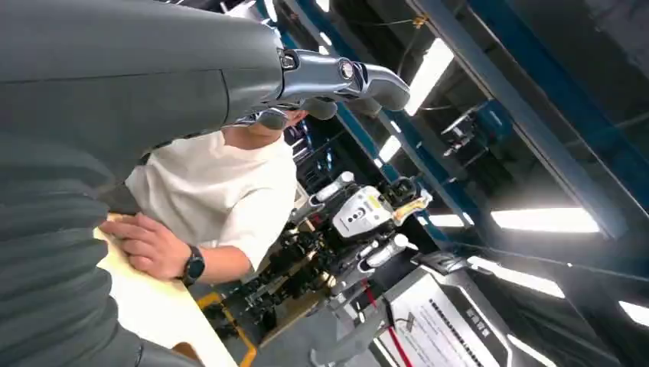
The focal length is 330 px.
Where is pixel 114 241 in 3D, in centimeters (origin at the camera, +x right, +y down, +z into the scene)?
(-35.7, 9.5, 56.4)

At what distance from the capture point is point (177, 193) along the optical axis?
930mm

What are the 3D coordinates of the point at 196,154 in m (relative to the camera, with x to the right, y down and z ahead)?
(-0.362, -0.091, 0.945)

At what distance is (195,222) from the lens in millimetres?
956

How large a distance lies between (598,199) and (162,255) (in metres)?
2.284

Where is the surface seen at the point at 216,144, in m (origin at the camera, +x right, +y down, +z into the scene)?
(-0.305, -0.117, 0.946)

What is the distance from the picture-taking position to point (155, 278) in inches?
23.78

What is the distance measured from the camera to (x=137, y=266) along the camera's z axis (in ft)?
1.840

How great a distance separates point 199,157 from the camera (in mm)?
944

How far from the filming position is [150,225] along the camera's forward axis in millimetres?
587

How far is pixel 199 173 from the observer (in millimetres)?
944

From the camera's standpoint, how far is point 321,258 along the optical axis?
6.909 ft

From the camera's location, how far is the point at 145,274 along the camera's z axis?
1.944 ft

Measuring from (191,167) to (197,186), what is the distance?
60 mm
